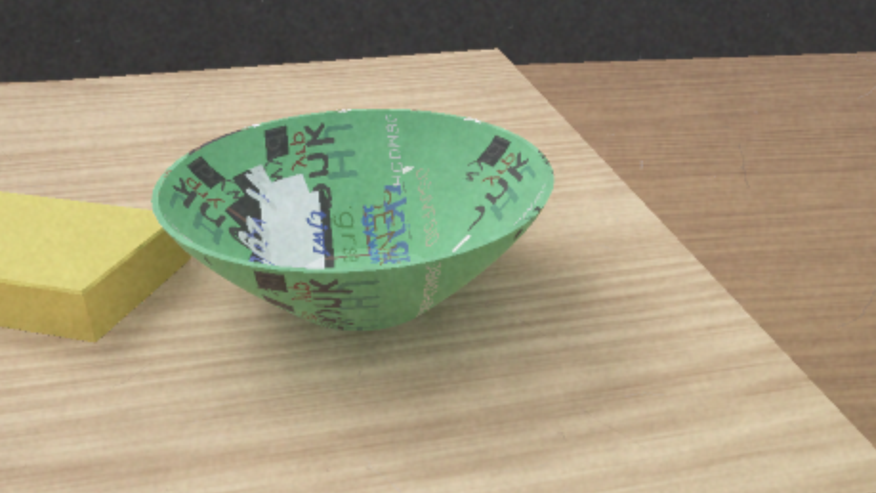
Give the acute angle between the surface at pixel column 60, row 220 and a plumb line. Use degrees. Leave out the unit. 90
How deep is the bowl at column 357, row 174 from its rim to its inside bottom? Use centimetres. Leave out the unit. 3.6
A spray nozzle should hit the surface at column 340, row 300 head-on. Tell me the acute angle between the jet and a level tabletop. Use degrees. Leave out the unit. 40
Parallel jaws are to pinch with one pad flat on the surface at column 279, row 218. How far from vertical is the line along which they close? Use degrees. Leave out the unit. 46
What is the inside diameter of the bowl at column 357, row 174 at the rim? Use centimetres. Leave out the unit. 10.7
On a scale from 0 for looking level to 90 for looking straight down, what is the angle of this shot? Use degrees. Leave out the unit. 28
